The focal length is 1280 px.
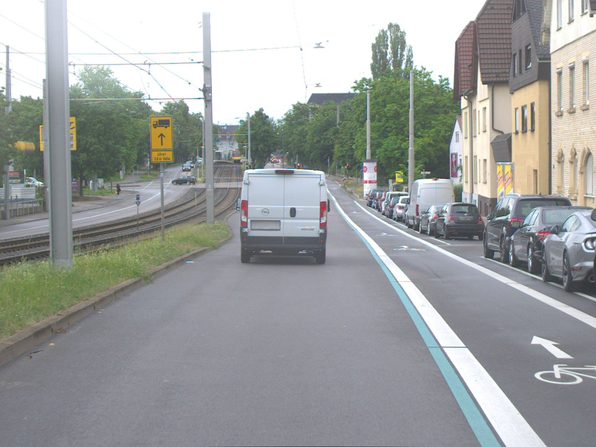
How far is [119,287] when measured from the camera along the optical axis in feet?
62.9

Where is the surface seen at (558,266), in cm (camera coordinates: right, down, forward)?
(490, 80, 2398)

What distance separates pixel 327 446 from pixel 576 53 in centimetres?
4448

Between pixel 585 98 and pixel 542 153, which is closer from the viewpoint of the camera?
pixel 585 98

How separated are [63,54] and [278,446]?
42.4ft

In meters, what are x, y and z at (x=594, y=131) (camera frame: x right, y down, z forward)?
(10.93, -3.38, 47.02)

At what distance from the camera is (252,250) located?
96.5 ft

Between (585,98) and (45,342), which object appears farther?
(585,98)

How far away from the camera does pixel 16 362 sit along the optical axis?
1164 cm

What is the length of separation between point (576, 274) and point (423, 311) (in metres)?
5.26

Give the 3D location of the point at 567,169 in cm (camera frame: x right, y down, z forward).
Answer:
(1114, -222, 5279)

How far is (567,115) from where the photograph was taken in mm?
52938

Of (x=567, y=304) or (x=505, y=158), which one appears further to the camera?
(x=505, y=158)

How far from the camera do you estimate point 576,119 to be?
5063cm

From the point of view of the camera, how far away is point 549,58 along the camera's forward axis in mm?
56634

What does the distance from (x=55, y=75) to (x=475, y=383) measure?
1088 cm

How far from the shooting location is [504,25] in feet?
254

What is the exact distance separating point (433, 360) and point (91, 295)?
6491 mm

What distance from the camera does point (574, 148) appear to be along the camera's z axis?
2024 inches

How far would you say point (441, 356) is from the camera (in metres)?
12.5

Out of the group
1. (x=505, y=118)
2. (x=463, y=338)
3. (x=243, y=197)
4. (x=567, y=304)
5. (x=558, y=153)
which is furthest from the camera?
(x=505, y=118)

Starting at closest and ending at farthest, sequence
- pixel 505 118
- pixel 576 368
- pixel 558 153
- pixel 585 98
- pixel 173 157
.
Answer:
pixel 576 368, pixel 173 157, pixel 585 98, pixel 558 153, pixel 505 118

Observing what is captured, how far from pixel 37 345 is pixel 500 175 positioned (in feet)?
216
